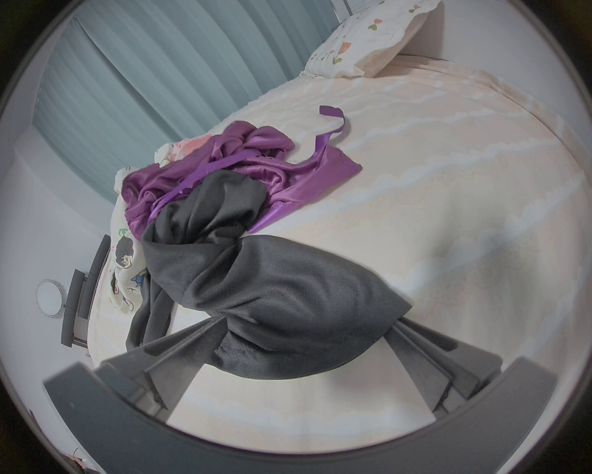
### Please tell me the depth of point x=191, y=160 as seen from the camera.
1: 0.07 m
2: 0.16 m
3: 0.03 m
2: 0.16 m

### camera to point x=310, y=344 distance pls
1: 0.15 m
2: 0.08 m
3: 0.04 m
2: 0.08 m

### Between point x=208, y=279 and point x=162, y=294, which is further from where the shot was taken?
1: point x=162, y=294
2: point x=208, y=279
1: point x=162, y=294

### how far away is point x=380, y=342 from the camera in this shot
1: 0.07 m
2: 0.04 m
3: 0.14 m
1: 0.07 m

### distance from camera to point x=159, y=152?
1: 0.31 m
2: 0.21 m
2: 0.21 m

